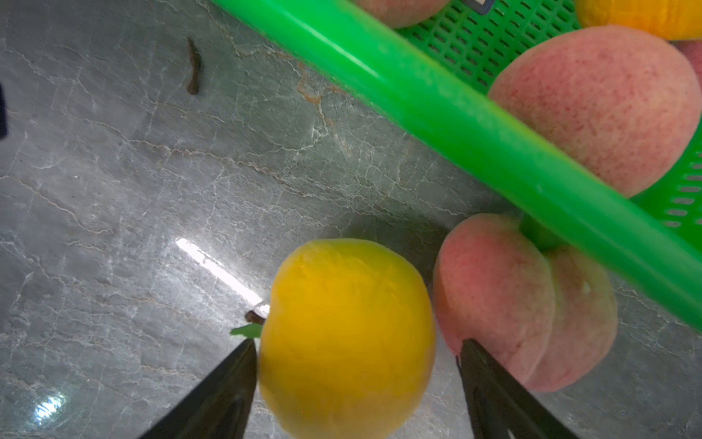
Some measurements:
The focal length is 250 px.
How far is the fingertip position from the small brown stem (inches)? A rough figure will do. Tell me briefly. 7 in in a straight line.
wrist camera: gripper needs up or down to point at the yellow peach? Tell me briefly. In the picture, up.
What's the depth of the yellow peach in this frame (inches)? A rough figure will do. Tell me briefly. I'd estimate 3 in.
